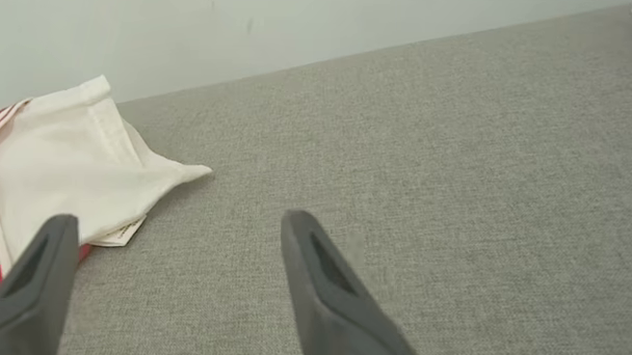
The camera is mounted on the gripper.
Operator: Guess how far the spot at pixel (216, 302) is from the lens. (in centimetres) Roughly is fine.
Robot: 21 cm
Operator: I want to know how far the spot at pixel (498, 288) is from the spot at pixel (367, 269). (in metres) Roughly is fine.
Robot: 0.05 m
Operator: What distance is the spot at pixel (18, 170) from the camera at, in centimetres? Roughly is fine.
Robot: 25 cm
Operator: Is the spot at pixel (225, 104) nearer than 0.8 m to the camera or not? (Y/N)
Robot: Y
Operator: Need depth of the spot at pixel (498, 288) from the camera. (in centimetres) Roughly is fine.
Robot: 20 cm
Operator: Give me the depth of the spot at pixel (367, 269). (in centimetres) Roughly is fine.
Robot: 22 cm
